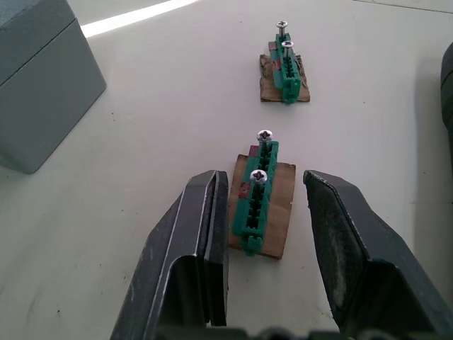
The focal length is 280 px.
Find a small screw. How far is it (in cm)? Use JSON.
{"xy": [258, 176], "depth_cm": 10.7}
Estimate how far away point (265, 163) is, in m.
0.117
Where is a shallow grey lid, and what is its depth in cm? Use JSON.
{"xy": [30, 23], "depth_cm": 10.9}
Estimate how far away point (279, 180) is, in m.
0.119
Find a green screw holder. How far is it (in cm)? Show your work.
Pixel: (250, 216)
Opposite edges: (245, 251), (263, 142)
Apparent size = √((263 − 245)² + (251 − 142)²) = 110 px
Physical size ≈ 4.4 cm
Depth = focal length × physical size ÷ apparent size = 280 × 4.4 ÷ 110 = 11.2 cm
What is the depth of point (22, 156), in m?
0.122
